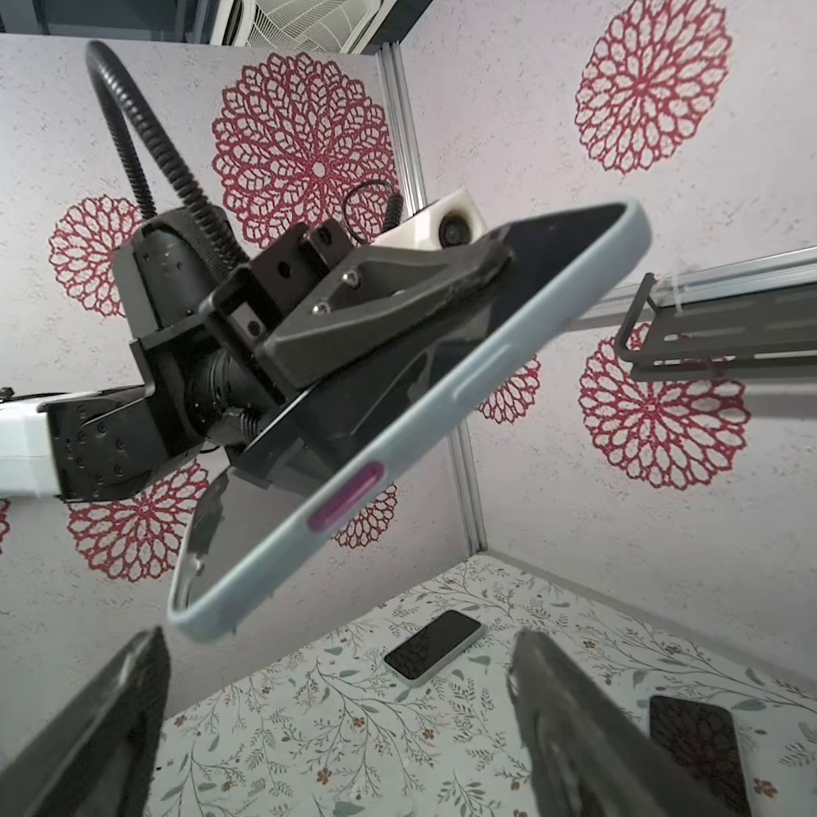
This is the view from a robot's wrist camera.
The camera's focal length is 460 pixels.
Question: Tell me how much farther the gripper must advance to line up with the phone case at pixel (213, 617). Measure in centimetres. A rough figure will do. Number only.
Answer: 1

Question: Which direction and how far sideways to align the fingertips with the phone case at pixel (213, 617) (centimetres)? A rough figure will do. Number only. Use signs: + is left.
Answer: 3

